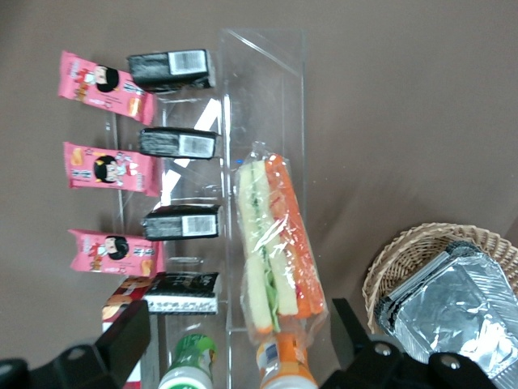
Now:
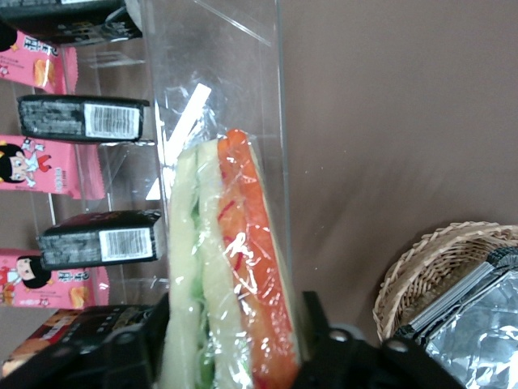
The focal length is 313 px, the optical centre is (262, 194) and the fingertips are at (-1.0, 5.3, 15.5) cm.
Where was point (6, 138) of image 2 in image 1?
[105, 151]
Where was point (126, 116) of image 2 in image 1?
[205, 143]
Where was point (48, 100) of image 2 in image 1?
[157, 132]
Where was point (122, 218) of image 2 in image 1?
[195, 208]
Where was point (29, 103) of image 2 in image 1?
[146, 133]
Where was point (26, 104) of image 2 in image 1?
[144, 134]
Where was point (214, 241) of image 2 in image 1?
[269, 220]
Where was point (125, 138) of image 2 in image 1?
[204, 157]
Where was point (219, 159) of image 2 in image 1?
[267, 173]
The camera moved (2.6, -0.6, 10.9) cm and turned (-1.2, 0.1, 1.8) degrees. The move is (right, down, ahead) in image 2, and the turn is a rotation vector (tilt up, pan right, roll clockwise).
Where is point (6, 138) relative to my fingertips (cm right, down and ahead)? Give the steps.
Same point in image 1: (105, 151)
Lens distortion: small
Without the rotation = (105, 151) rotated by (1.2, -0.1, -1.8) degrees = (102, 149)
Disparity in x = 102 - 6 = 96 px
Pixels from centre = 102 - 262 = -160 px
Depth = (focal length · move right - pixels from centre · move ahead) / disparity = (313 · 2.6 - (-160) · 10.9) / 96 = (813.8 - (-1744)) / 96 = 2557.8 / 96 = 26.6 cm
Right of the camera ≈ -22.0 cm
Down from the camera ≈ -4.8 cm
From the fingertips = (right, down, depth) - fingertips = (-22.0, -4.8, 26.6) - (-1.0, 5.3, 15.5) = (-21.0, -10.1, 11.1) cm
Is that point where the fingertips would close? no
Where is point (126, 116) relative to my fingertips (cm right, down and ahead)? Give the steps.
Same point in image 1: (205, 143)
Lens distortion: small
Without the rotation = (205, 143) rotated by (1.2, -0.1, -1.8) degrees = (203, 138)
Disparity in x = 203 - 126 = 77 px
Pixels from centre = 203 - 262 = -59 px
Depth = (focal length · move right - pixels from centre · move ahead) / disparity = (313 · 2.6 - (-59) · 10.9) / 77 = (813.8 - (-643.1)) / 77 = 1456.9 / 77 = 18.9 cm
Right of the camera = (x - centre x) · depth / focal length = (126 - 262) · 18.9 / 313 = -8.2 cm
Down from the camera = (y - centre y) · depth / focal length = (116 - 194) · 18.9 / 313 = -4.7 cm
From the fingertips = (right, down, depth) - fingertips = (-8.2, -4.7, 18.9) - (-1.0, 5.3, 15.5) = (-7.2, -10.0, 3.4) cm
Is that point where the fingertips would close? no
